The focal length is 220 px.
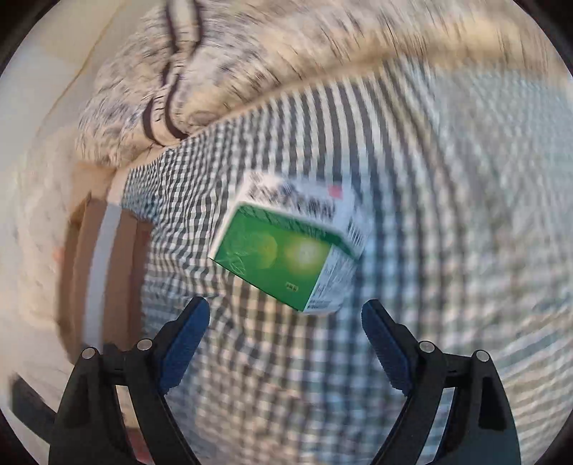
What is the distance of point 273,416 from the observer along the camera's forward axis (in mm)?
164

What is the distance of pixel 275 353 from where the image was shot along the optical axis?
189 mm

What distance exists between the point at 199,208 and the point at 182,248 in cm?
6.3

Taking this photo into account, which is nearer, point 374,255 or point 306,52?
point 374,255

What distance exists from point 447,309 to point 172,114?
0.561 m

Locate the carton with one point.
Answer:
[286,250]

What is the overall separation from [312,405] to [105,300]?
0.333 m

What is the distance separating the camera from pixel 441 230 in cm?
15.1

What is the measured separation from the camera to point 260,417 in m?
0.170

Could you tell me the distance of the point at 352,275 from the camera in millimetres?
178

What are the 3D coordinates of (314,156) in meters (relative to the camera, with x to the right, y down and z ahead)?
(0.031, -0.094, 0.233)

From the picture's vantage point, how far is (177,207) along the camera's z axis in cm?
33.9

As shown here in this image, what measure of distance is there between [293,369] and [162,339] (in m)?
0.141

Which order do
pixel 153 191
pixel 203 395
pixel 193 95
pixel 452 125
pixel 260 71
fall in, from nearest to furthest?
1. pixel 452 125
2. pixel 203 395
3. pixel 260 71
4. pixel 193 95
5. pixel 153 191

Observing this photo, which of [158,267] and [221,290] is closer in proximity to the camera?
[221,290]

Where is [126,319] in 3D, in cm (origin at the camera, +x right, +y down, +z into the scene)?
(-27.7, 13.6, 29.0)

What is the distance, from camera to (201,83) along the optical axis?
0.333 metres

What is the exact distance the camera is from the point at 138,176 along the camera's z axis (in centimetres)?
48.5
